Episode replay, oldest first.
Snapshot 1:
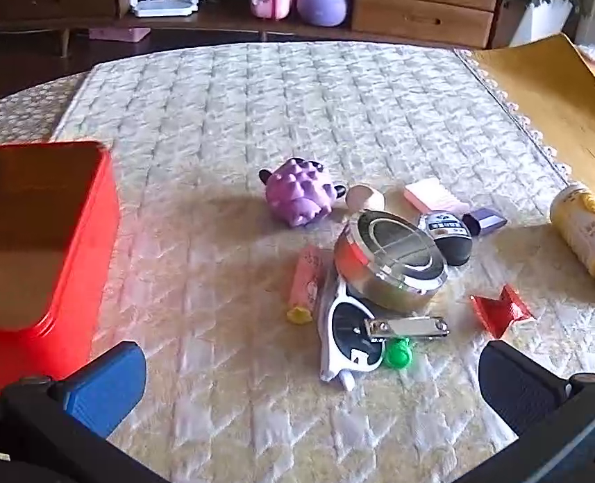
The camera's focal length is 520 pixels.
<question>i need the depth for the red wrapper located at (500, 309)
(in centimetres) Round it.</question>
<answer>32</answer>
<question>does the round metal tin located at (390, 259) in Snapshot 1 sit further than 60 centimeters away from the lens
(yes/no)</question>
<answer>No</answer>
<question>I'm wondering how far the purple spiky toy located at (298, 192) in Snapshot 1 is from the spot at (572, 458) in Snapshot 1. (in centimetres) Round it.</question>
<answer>31</answer>
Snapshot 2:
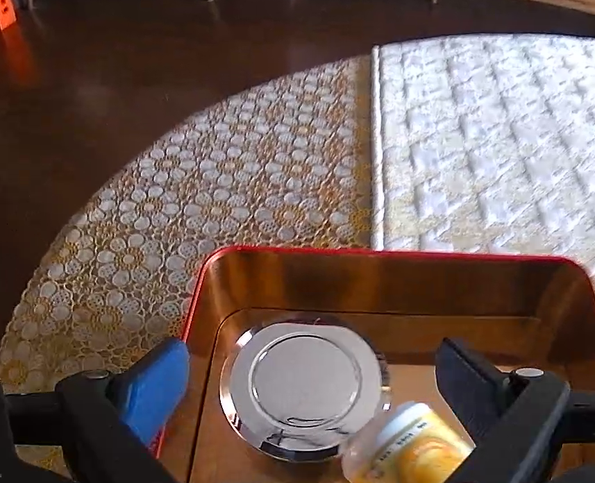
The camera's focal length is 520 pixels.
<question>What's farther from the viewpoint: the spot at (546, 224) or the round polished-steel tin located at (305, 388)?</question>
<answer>spot at (546, 224)</answer>
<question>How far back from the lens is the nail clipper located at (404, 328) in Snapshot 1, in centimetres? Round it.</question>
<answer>31</answer>
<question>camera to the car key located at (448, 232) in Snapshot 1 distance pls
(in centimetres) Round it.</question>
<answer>38</answer>
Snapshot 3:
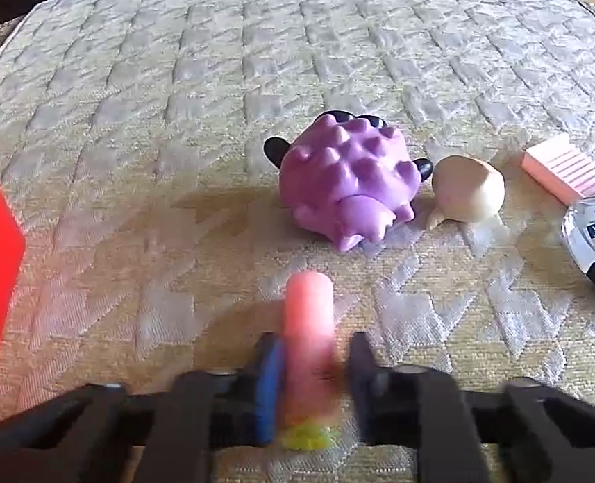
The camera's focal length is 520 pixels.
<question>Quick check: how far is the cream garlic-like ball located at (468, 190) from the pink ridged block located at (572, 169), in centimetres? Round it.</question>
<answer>7</answer>
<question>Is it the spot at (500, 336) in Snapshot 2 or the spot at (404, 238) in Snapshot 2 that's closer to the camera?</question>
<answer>spot at (500, 336) in Snapshot 2</answer>
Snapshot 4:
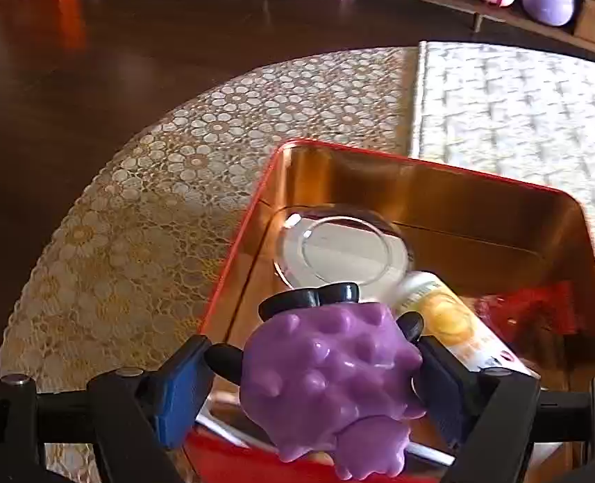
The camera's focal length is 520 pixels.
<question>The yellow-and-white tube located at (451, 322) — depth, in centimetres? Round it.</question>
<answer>22</answer>
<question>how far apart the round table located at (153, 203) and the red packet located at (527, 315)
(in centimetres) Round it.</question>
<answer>25</answer>
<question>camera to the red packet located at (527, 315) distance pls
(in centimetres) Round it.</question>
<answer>26</answer>
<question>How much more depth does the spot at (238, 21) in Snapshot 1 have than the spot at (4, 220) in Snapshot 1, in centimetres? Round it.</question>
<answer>136</answer>
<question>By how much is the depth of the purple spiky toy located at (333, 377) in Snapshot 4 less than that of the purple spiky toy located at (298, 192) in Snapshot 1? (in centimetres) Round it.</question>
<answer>24</answer>
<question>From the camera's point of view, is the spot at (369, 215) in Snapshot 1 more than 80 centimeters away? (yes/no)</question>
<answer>No</answer>
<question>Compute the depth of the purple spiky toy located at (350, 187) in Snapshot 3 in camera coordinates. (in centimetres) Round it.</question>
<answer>17</answer>
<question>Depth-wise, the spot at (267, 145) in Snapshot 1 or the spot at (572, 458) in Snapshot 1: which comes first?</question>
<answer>spot at (572, 458) in Snapshot 1</answer>
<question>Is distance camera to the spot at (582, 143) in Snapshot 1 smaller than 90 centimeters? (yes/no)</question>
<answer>Yes</answer>
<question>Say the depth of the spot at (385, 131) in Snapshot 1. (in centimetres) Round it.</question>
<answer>52</answer>
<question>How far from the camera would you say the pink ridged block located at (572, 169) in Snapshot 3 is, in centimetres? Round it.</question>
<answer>23</answer>
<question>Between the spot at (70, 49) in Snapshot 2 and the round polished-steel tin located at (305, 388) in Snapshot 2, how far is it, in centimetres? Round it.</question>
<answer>170</answer>
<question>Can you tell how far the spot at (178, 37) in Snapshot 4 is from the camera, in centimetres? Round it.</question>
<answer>157</answer>
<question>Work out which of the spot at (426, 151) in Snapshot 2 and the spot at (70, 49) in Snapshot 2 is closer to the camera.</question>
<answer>spot at (426, 151) in Snapshot 2</answer>
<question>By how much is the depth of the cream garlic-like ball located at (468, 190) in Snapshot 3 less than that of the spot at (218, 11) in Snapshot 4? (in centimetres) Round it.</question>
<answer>151</answer>
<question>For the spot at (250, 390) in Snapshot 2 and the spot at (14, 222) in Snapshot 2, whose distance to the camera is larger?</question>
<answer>spot at (14, 222) in Snapshot 2</answer>
